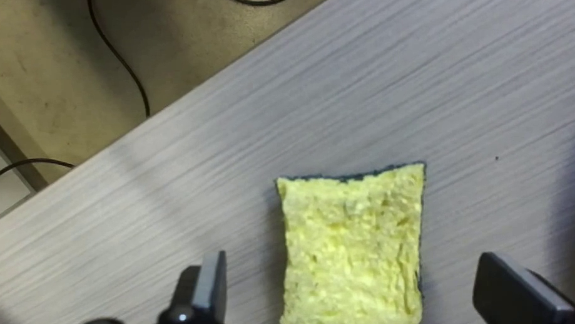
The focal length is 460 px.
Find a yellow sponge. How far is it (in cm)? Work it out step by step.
Position in the image: (352, 241)
Opposite edges: (286, 255), (419, 252)
Apparent span = sqrt((419 - 286)^2 + (255 - 252)^2) = 133 px
Physical span ≈ 4.6 cm
Depth = focal length * physical span / apparent span = 460 * 4.6 / 133 = 15.9 cm
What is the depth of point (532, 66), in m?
0.155
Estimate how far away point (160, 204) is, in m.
0.184
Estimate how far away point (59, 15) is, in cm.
103.8
